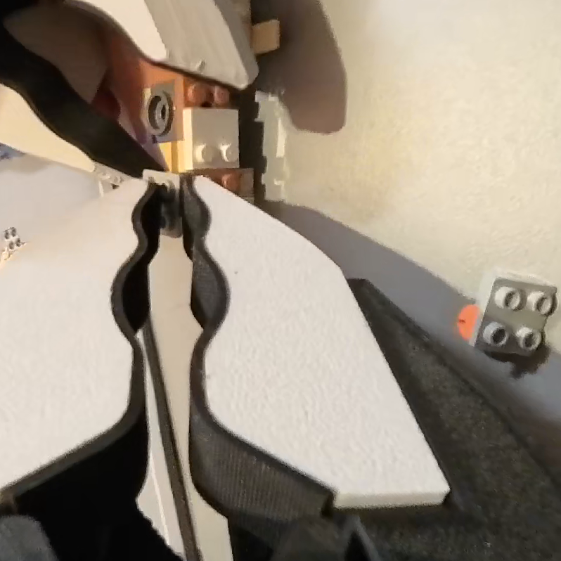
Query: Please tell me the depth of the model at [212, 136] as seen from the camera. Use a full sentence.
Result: From the lens, the model at [212, 136] is about 14.7 centimeters away.
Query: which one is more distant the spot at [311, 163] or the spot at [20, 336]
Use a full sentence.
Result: Looking at the spot at [311, 163] and the spot at [20, 336], the one further back is the spot at [311, 163].
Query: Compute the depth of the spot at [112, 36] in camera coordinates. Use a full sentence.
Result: The camera sees the spot at [112, 36] at a depth of 15.9 centimeters.
